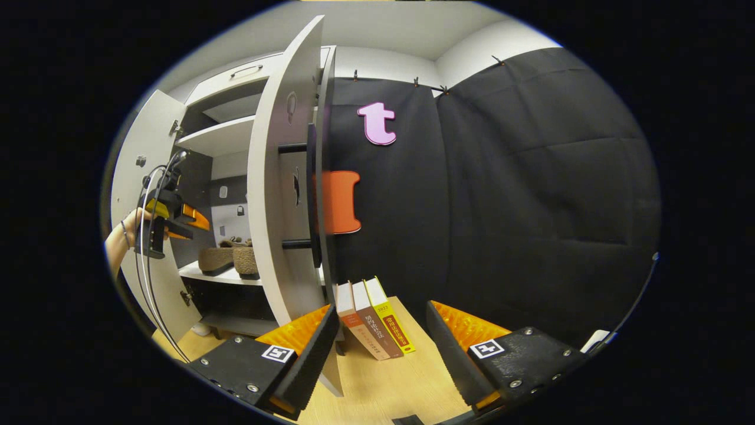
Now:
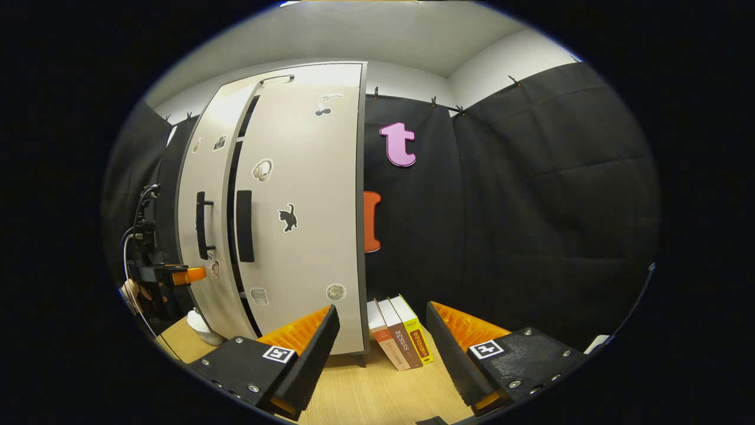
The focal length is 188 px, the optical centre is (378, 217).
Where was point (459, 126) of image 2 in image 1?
[443, 105]
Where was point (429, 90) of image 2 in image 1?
[413, 72]
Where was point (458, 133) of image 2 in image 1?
[441, 112]
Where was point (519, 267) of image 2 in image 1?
[509, 248]
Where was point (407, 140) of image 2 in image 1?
[386, 119]
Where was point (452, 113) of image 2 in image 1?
[435, 93]
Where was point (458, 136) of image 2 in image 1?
[441, 114]
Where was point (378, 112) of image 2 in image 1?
[356, 93]
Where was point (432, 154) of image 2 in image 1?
[413, 132]
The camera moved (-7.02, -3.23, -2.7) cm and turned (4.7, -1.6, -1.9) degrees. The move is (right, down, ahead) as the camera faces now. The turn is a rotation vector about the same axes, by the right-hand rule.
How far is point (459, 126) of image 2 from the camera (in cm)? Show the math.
Same point in image 1: (443, 105)
Lens distortion: too large to triangulate
Depth by eye ≈ 101.0 cm
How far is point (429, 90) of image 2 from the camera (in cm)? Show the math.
Same point in image 1: (413, 72)
Lens distortion: too large to triangulate
Depth by eye ≈ 152.7 cm
